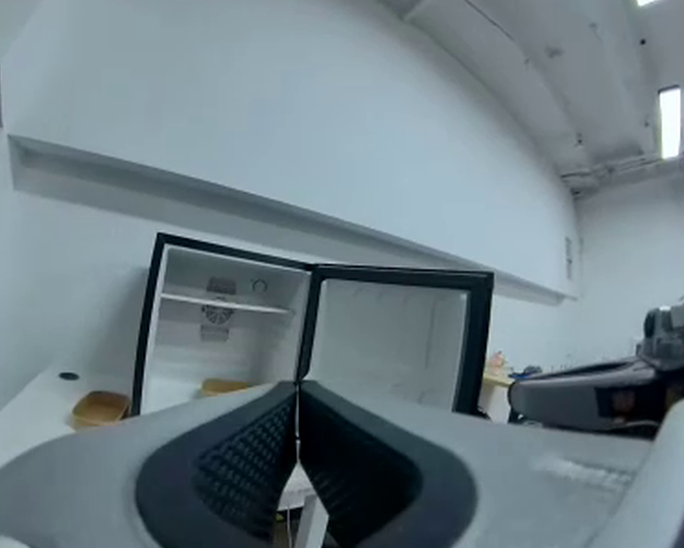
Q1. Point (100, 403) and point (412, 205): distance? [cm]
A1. 146.3 cm

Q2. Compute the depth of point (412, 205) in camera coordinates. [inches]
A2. 54.2 in

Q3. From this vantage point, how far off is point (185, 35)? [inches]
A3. 28.1 in

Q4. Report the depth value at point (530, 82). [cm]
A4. 195.9 cm

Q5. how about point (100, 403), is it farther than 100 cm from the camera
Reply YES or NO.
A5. NO

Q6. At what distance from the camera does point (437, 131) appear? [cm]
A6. 154.8 cm

